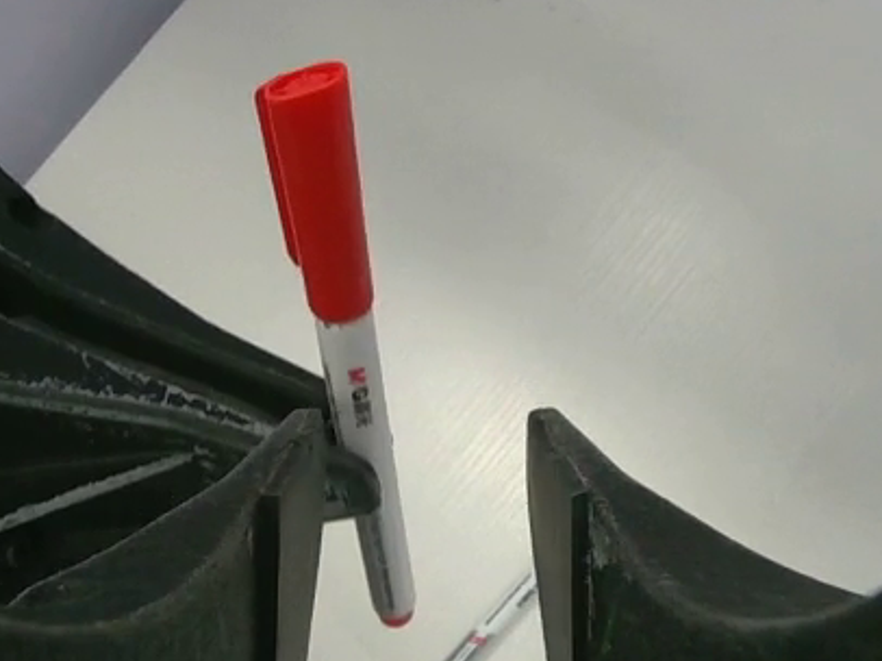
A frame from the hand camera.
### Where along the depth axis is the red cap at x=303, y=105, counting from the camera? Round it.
approximately 4 in

